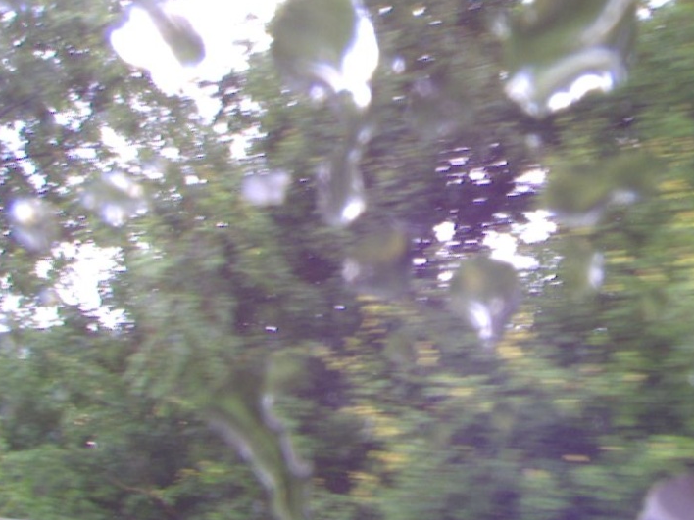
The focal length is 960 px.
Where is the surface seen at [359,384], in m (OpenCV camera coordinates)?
(0.08, 0.74, 5.98)

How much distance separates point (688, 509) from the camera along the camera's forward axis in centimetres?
425

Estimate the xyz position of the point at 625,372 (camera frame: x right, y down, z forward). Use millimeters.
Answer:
(1319, 506, 4418)

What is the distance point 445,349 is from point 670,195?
1.36 m

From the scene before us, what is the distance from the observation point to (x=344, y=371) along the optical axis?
6.35m

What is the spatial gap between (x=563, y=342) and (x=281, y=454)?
1.71 m

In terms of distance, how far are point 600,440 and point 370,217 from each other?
219 centimetres

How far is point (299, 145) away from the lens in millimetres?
5596

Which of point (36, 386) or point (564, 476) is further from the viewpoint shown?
point (36, 386)

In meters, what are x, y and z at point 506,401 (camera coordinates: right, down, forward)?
(0.77, 0.66, 4.59)

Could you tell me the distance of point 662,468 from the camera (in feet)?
12.7

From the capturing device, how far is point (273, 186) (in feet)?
22.4

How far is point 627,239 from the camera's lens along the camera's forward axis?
5.12 metres

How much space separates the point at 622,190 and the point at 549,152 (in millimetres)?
892

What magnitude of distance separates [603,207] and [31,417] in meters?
5.11

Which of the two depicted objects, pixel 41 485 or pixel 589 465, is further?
pixel 41 485

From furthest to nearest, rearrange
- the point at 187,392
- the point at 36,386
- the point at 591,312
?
the point at 36,386 > the point at 187,392 > the point at 591,312

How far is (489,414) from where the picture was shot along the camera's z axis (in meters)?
4.21

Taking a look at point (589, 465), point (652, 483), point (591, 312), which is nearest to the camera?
point (652, 483)

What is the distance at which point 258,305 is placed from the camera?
7471 millimetres

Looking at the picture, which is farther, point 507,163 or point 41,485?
point 41,485

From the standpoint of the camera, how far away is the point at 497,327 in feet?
16.2

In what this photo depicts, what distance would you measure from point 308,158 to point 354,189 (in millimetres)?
421
